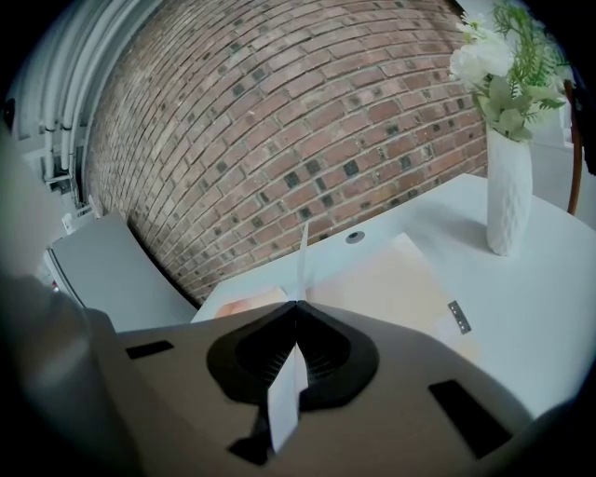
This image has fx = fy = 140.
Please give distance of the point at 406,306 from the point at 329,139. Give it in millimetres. The distance is about 445 millimetres.
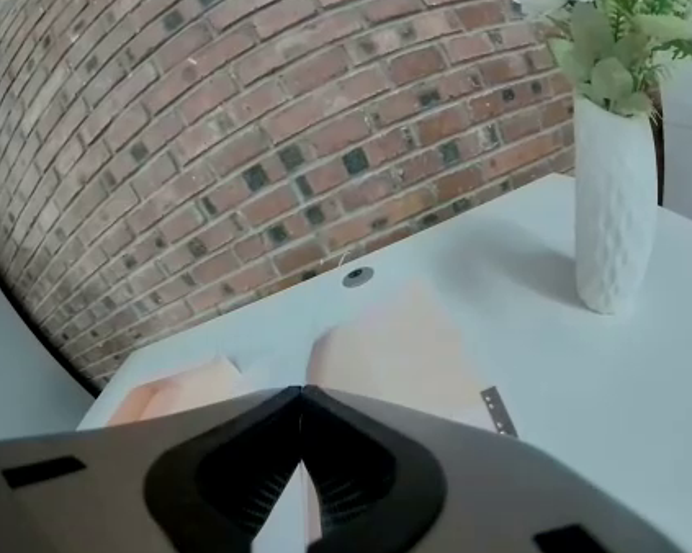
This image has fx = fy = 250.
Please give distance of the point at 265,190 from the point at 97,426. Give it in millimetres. The distance is about 641 millimetres.
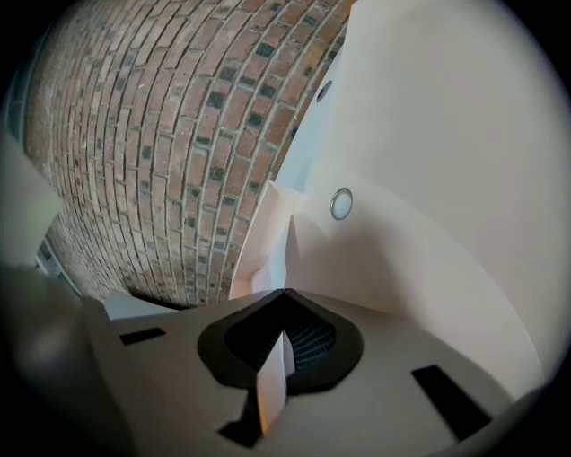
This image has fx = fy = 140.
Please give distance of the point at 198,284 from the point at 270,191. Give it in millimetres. The distance is about 687 millimetres.
